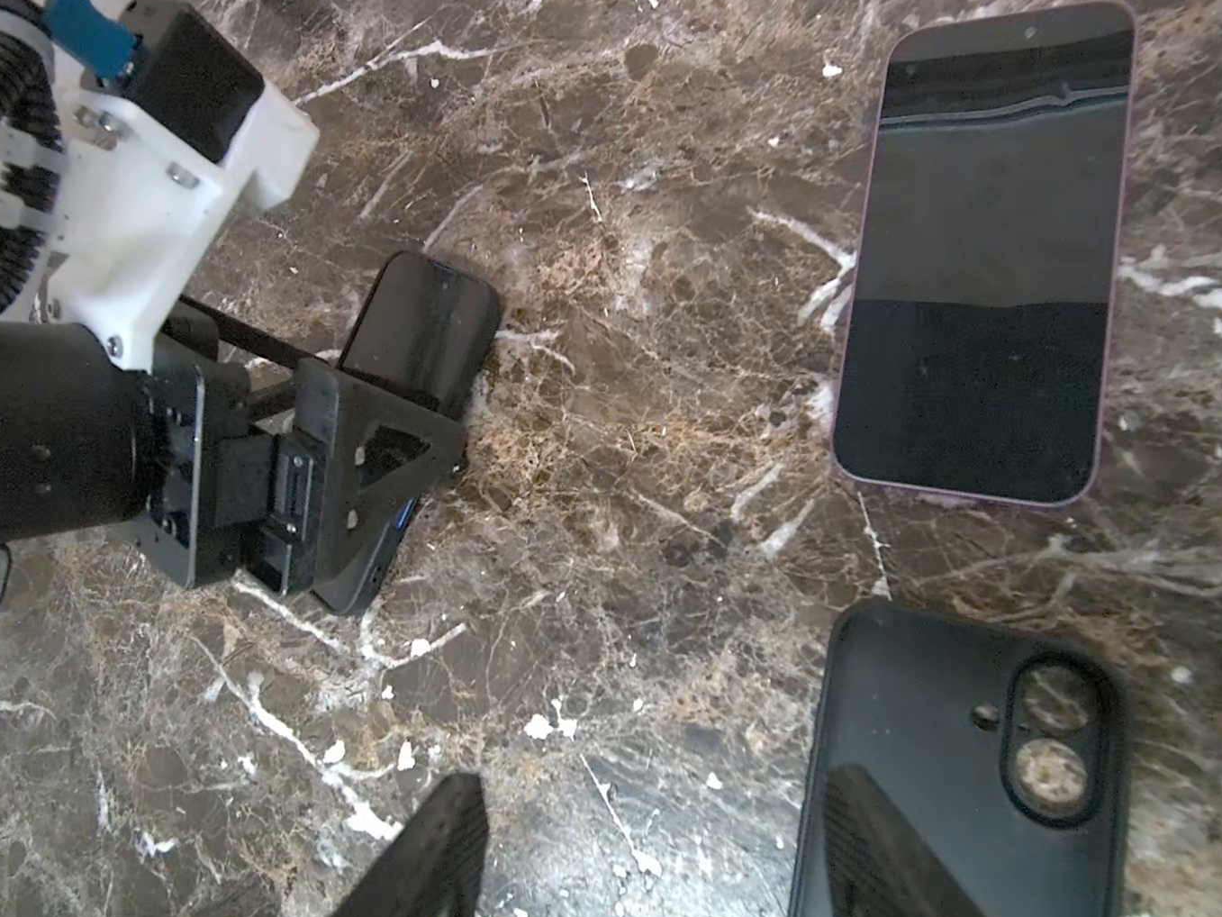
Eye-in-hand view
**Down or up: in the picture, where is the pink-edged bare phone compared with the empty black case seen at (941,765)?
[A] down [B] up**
B

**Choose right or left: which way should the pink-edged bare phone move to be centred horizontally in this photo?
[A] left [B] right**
A

